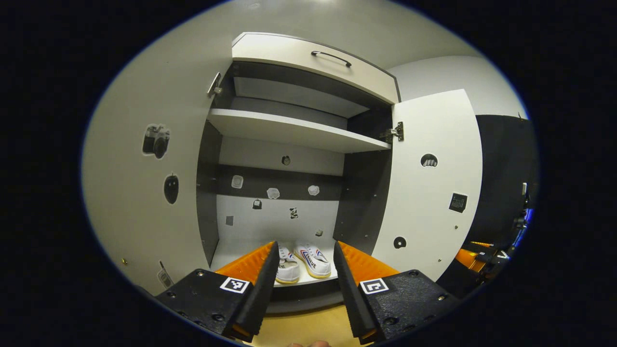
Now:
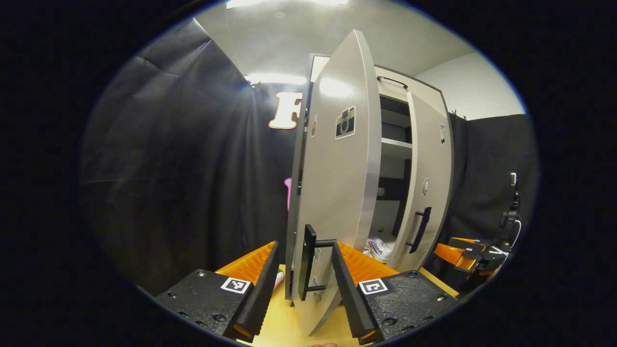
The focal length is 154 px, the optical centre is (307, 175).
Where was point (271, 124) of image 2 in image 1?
hidden
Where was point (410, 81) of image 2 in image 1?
[357, 62]
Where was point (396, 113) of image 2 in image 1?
[333, 96]
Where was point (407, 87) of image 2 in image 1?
[349, 66]
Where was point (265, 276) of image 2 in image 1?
on the gripper
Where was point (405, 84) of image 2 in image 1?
[347, 62]
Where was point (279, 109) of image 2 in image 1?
hidden
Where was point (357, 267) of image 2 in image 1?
on the gripper
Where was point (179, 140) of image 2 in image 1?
out of view
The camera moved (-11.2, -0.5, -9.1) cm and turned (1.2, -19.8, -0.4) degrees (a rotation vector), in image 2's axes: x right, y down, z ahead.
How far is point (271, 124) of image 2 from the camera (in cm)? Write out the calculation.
In image 1: hidden, so can't triangulate
Depth by eye ≈ 88.8 cm
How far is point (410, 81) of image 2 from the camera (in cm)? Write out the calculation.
In image 1: (357, 62)
Lens distortion: too large to triangulate
Depth by eye ≈ 36.7 cm
